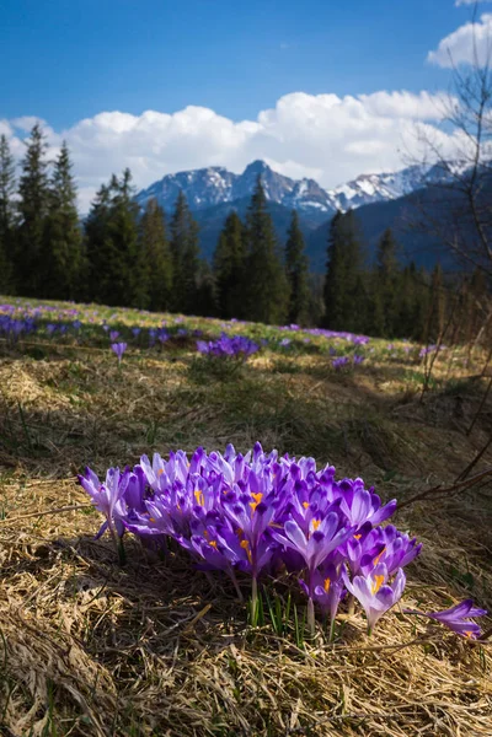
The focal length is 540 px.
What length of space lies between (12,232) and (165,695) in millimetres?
44300

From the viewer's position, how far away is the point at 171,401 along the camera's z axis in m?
3.17

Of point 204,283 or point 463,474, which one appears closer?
point 463,474

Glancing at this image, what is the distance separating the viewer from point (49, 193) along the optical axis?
40562mm

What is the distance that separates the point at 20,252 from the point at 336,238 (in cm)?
2758

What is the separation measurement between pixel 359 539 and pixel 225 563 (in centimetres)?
31

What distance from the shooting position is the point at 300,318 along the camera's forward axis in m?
47.7

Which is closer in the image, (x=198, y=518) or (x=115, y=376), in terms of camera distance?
(x=198, y=518)

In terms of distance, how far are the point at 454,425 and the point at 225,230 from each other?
41.8m

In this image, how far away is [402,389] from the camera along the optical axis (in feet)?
14.3

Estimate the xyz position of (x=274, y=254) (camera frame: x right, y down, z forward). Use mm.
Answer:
(2265, -8916, 42094)

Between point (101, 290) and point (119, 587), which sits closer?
point (119, 587)

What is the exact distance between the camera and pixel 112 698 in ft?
3.28

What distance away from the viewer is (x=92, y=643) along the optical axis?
114 cm

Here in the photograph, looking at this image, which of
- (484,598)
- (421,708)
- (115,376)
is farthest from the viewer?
(115,376)

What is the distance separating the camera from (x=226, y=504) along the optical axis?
125 cm

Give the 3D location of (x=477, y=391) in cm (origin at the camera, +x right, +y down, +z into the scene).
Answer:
(186, 18, 430)

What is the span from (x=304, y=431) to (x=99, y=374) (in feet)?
4.69

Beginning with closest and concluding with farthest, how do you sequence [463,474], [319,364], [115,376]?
[463,474], [115,376], [319,364]

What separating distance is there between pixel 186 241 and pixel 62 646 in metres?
50.3

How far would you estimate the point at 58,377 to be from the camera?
3.28 metres

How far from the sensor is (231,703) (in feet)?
3.29

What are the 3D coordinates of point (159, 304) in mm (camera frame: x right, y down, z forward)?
(-6861, -5109, 42500)
